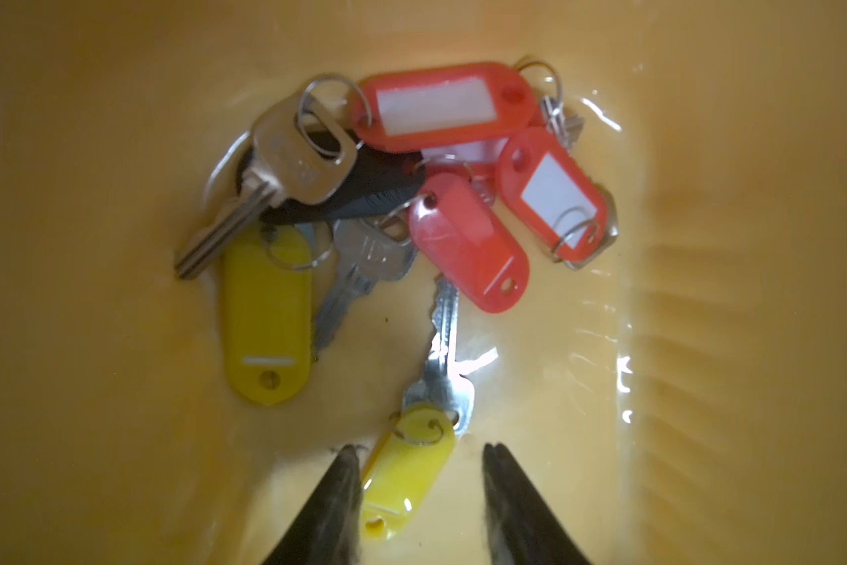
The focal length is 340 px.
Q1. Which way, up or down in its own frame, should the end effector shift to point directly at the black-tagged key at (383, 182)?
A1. up

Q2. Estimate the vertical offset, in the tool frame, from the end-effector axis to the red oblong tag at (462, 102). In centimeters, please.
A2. 8.5 cm up

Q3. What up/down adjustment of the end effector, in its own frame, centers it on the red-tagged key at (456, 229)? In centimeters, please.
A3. 5.5 cm up

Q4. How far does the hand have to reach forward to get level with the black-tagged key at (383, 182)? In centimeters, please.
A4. 2.8 cm

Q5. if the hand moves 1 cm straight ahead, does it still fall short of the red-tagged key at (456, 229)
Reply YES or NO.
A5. YES

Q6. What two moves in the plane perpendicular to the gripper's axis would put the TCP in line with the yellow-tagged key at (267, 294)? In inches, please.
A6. 1.6 in left; 1.6 in up

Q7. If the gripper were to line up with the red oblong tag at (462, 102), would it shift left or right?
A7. right

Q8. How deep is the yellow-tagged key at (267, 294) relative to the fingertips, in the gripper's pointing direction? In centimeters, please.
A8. 1.6 cm

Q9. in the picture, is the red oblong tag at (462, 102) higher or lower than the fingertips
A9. higher

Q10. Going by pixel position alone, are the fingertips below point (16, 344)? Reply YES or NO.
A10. YES

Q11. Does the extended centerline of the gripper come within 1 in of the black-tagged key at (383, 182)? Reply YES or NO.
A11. NO

